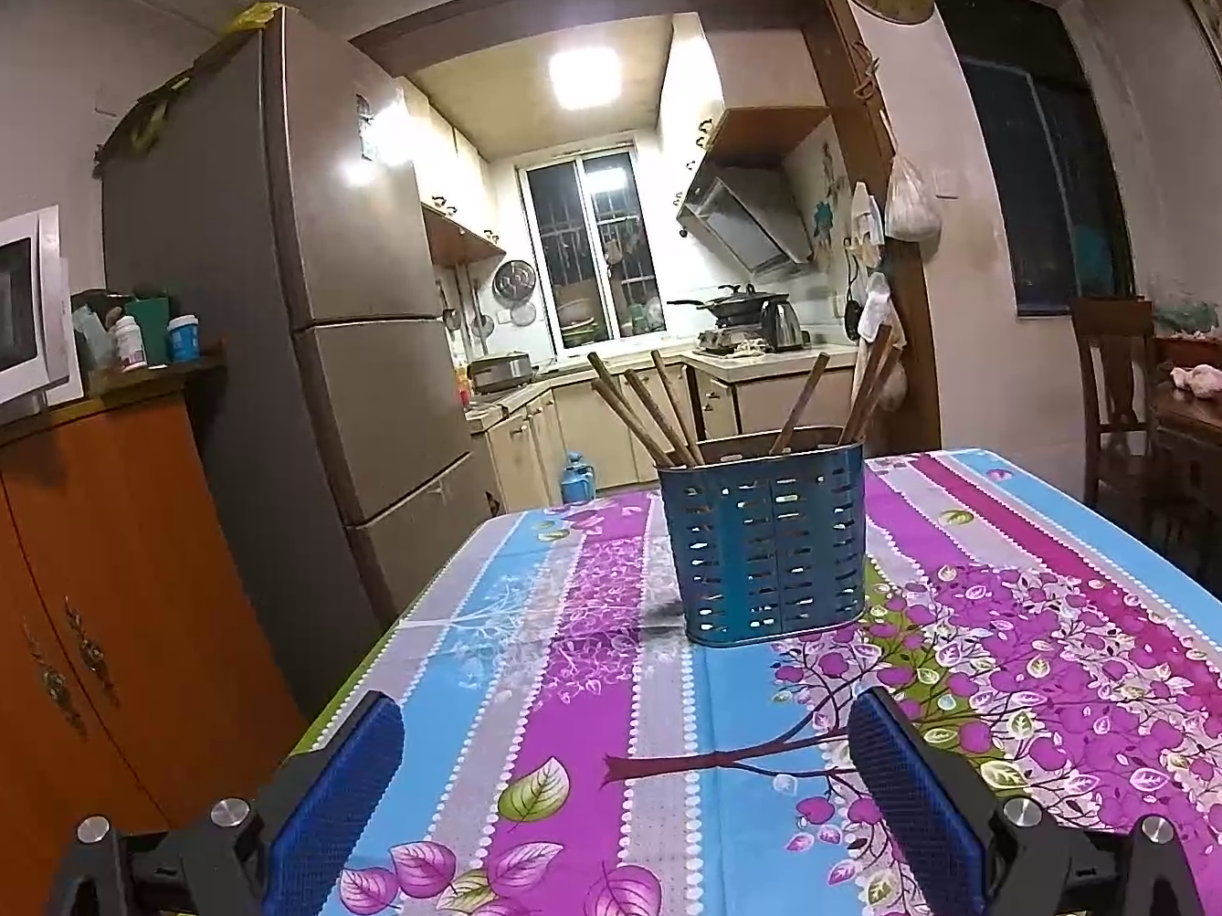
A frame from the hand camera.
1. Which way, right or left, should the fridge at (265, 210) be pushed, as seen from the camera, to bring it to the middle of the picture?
right
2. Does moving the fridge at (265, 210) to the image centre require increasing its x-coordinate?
yes
